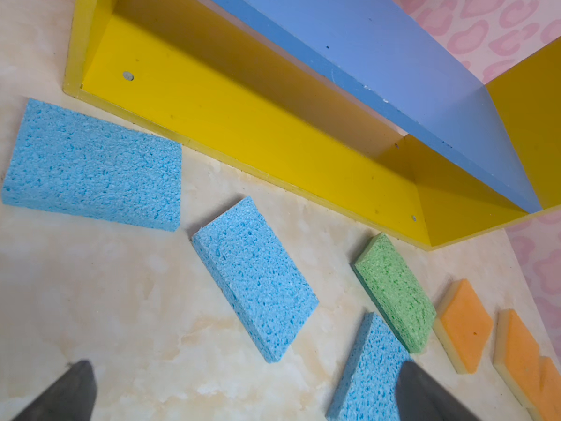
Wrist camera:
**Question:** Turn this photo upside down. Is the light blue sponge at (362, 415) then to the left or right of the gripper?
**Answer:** Left.

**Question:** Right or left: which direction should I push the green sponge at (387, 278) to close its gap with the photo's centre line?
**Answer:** Left.

